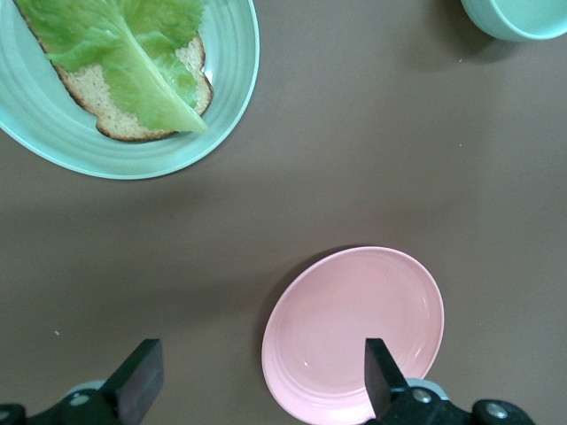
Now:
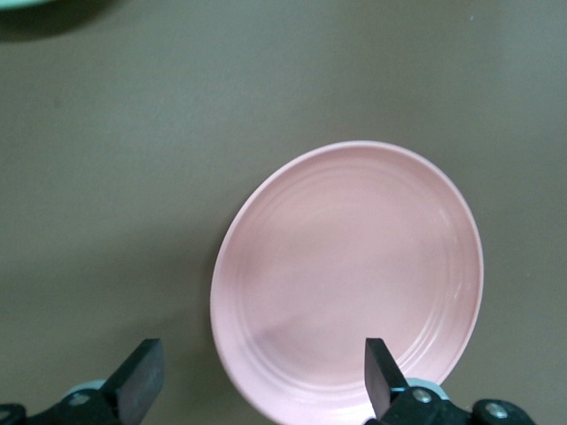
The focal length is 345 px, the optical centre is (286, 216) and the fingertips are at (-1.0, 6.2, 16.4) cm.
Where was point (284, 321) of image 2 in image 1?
[306, 354]
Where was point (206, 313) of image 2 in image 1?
[256, 349]
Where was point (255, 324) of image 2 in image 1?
[287, 356]
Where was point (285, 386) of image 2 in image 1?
[304, 395]
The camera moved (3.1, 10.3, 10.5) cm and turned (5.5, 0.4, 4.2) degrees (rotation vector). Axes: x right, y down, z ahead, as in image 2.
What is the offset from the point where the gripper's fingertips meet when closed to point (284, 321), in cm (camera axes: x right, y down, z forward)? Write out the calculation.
In image 1: (306, 354)
Lens distortion: small
Corrected for the turn = (306, 354) rotated by (-5.5, -0.4, -4.2) degrees = (316, 392)
Parallax in y = 392 − 321 = 71 px
Pixels from centre = 392 − 216 = 176 px
Depth = (focal length × move down − pixels from centre × move ahead) / parallax = (345 × 10.3 − 176 × 10.5) / 71 = (3553.5 − 1848) / 71 = 1705.5 / 71 = 24.0 cm
Right of the camera = (x − centre x) × depth / focal length = (284 − 286) × 24.0 / 345 = -0.1 cm
Down from the camera = (y − centre y) × depth / focal length = (321 − 216) × 24.0 / 345 = 7.3 cm
Offset = (right, down, depth) − fingertips = (-0.1, 7.3, 24.0) − (-1.0, 6.2, 16.4) = (0.9, 1.1, 7.6) cm
Would the fingertips close on that exact spot? no
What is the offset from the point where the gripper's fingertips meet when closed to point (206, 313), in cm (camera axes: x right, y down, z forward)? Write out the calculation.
In image 1: (256, 349)
Lens distortion: small
Corrected for the turn = (256, 349) rotated by (-5.5, -0.4, -4.2) degrees = (264, 391)
Parallax in y = 391 − 313 = 78 px
Pixels from centre = 391 − 216 = 175 px
Depth = (focal length × move down − pixels from centre × move ahead) / parallax = (345 × 10.3 − 175 × 10.5) / 78 = (3553.5 − 1837.5) / 78 = 1716 / 78 = 22.0 cm
Right of the camera = (x − centre x) × depth / focal length = (206 − 286) × 22.0 / 345 = -5.1 cm
Down from the camera = (y − centre y) × depth / focal length = (313 − 216) × 22.0 / 345 = 6.2 cm
Offset = (right, down, depth) − fingertips = (-5.1, 6.2, 22.0) − (-1.0, 6.2, 16.4) = (-4.1, 0.0, 5.6) cm
Would the fingertips close on that exact spot? no
